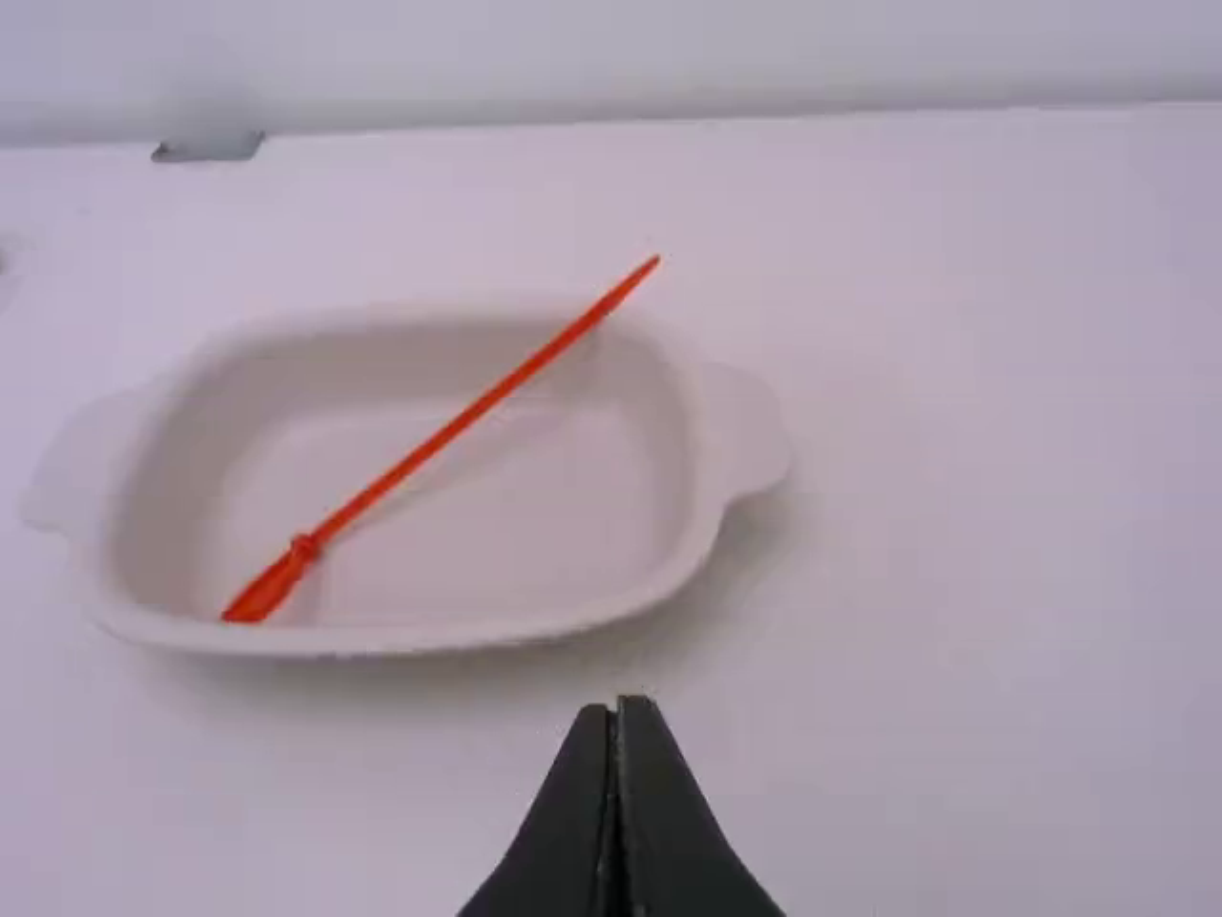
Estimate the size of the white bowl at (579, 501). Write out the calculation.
Actual size ≈ 23.3 cm
Edges: (31, 485), (779, 478)
Size in pixels = √((779 - 31)² + (485 - 478)²) = 748 px
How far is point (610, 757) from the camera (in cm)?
7.6
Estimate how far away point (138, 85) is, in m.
0.474
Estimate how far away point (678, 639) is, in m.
0.237
